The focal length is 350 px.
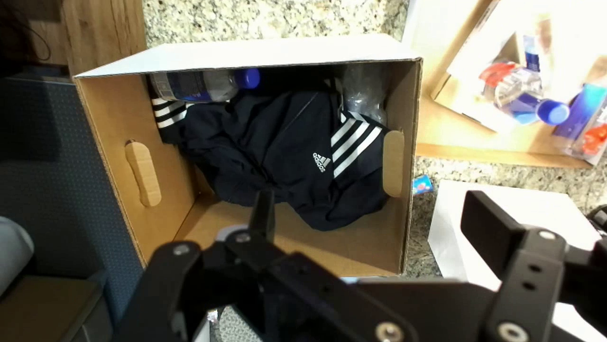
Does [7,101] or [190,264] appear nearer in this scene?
[190,264]

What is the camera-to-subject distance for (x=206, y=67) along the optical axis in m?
0.383

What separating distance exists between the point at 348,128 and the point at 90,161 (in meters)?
1.661

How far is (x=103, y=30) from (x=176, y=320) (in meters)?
1.709

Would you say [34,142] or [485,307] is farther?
[34,142]

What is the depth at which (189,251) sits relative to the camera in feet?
0.347

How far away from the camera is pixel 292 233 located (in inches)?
24.27

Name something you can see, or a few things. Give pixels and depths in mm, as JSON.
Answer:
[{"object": "blue-capped bottle", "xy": [199, 85], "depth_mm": 477}, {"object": "box", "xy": [351, 249], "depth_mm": 574}, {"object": "shallow brown tray", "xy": [484, 149], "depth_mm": 687}]

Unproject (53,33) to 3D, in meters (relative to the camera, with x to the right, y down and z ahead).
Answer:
(-1.063, -0.580, 1.465)

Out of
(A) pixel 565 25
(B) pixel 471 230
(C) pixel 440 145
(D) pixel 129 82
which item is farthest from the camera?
(C) pixel 440 145

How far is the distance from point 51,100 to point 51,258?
1.007 m

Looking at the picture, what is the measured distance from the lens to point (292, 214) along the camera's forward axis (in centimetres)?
66.8

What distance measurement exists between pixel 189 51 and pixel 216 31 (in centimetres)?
11.6

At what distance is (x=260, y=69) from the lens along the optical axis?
0.498 metres

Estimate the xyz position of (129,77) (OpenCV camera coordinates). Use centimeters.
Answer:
(-25.1, -13.4, 49.4)

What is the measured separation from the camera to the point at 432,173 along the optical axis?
72.2 centimetres

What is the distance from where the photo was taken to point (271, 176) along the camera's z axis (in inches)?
23.68

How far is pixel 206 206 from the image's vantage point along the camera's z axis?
2.308ft
